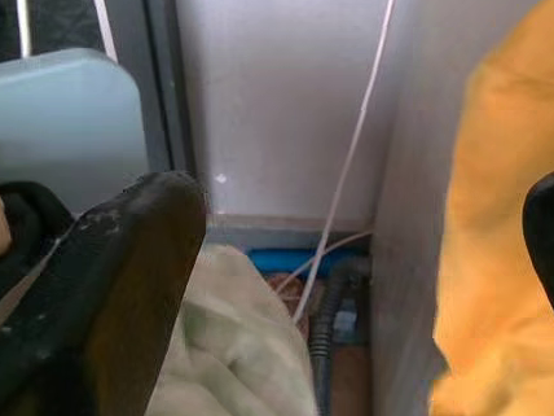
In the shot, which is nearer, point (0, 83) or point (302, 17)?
point (0, 83)

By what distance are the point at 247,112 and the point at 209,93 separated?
0.066 m

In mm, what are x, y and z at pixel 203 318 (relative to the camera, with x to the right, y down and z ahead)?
(-35, 54, 270)

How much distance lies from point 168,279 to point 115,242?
19 mm

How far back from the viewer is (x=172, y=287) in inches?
3.61

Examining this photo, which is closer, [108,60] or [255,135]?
[108,60]

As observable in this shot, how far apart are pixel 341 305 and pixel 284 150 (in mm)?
279

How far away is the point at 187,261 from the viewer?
100mm

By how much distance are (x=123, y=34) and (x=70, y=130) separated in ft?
1.264

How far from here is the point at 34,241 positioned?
0.293m

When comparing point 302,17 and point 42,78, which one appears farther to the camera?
point 302,17

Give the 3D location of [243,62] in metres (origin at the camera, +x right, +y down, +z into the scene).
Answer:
(-0.047, -0.215, 0.777)

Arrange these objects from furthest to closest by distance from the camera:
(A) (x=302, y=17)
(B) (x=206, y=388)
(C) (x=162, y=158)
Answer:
1. (C) (x=162, y=158)
2. (A) (x=302, y=17)
3. (B) (x=206, y=388)

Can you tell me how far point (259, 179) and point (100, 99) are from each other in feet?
1.823

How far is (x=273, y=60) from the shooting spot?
770 mm

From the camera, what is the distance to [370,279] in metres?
0.896

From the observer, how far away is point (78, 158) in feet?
1.278

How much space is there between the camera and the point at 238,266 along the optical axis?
0.976ft

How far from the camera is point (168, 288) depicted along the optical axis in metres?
0.089

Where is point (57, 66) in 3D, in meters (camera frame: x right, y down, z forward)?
(-0.141, -0.092, 0.352)

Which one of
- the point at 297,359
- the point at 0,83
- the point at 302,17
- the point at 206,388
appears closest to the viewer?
the point at 206,388

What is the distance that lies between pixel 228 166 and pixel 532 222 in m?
0.827

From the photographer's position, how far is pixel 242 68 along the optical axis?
2.572 feet
